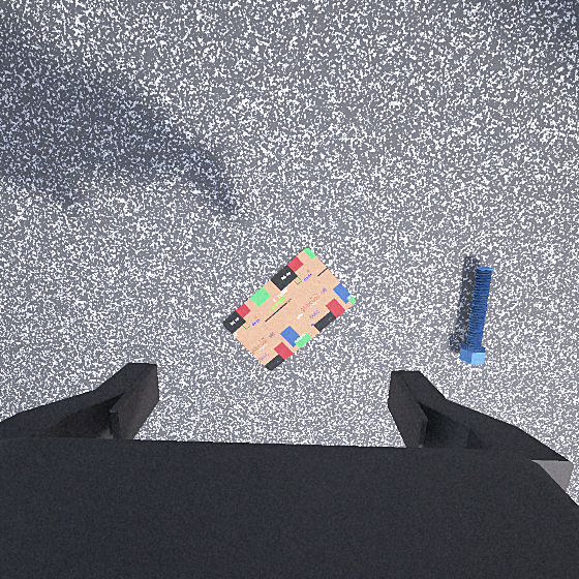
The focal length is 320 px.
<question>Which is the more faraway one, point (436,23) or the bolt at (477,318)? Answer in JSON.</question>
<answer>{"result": "bolt at (477,318)"}</answer>
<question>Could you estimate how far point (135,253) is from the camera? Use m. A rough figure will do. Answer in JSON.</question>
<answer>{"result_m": 0.23}</answer>
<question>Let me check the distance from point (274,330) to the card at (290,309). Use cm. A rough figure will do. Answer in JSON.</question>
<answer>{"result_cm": 2}</answer>
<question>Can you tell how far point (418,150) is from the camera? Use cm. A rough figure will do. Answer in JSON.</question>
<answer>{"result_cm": 20}</answer>
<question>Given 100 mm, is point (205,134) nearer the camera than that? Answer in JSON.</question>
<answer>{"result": false}</answer>
